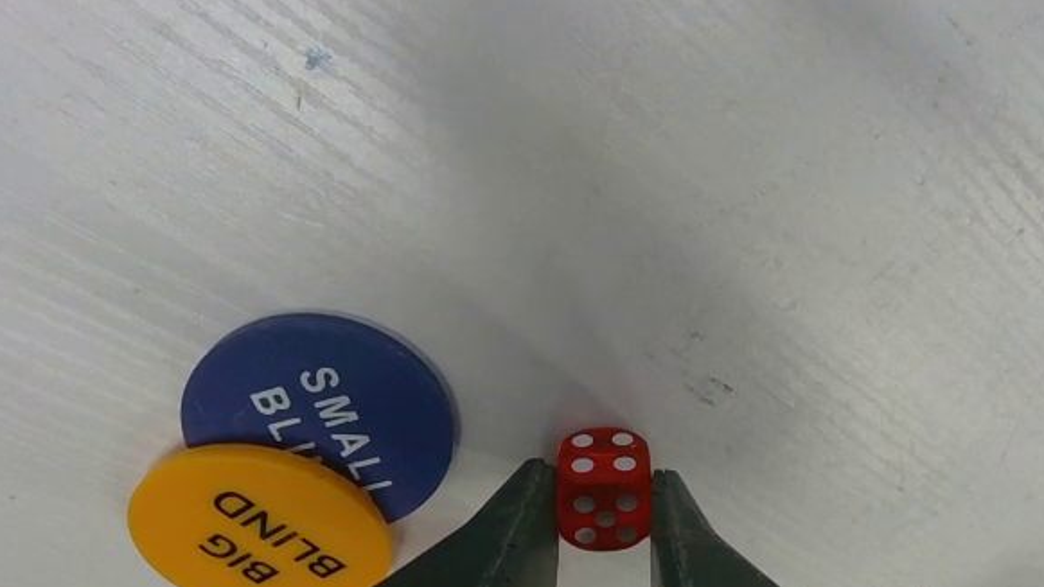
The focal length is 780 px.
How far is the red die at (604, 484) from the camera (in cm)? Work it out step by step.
True span ≈ 2.3 cm
Opposite edges: (604, 428), (604, 550)
Span in the image = 550 - 428 = 122 px
Depth = focal length × true span / span in the image = 780 × 2.3 / 122 = 14.7 cm
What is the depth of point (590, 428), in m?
0.151
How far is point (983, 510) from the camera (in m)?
0.175
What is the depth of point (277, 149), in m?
0.117
